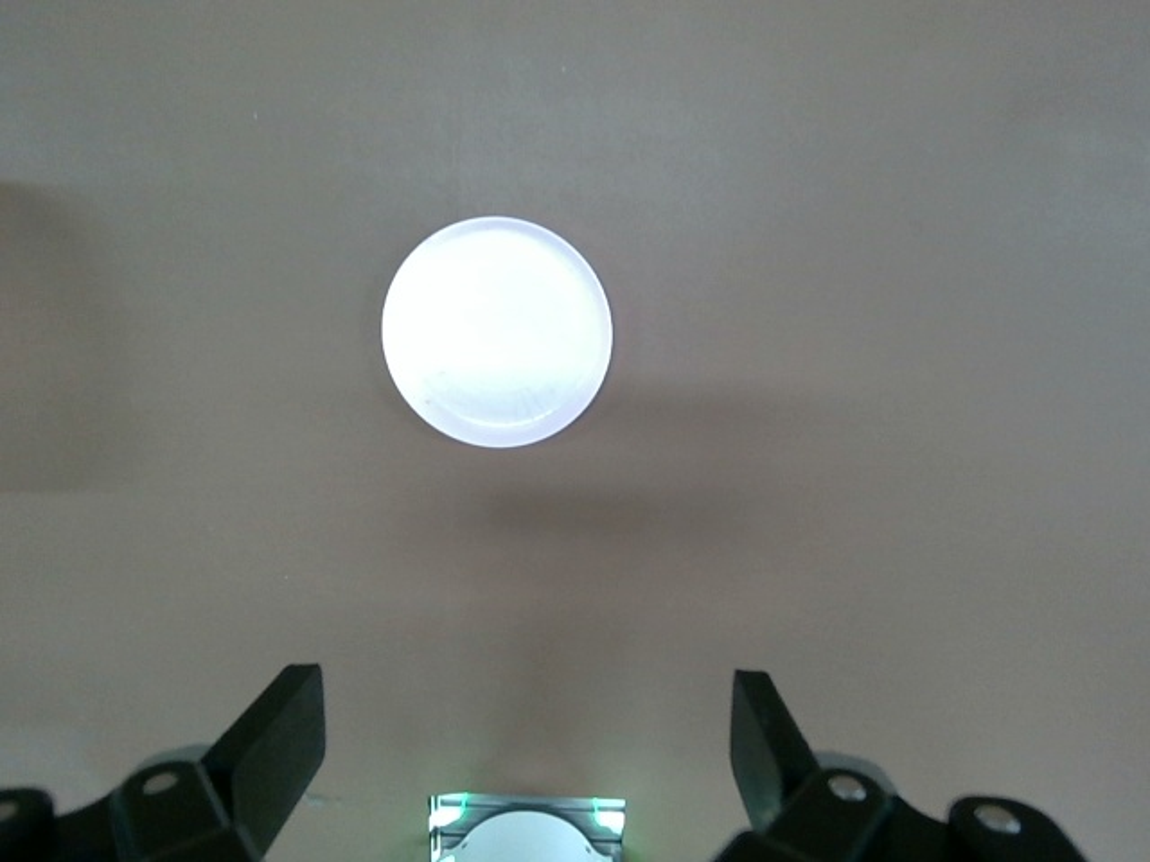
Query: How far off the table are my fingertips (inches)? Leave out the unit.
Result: 17.1
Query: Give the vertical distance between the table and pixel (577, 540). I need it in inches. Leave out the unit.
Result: 0.0
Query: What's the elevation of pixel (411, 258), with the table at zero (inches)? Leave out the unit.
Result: 0.7
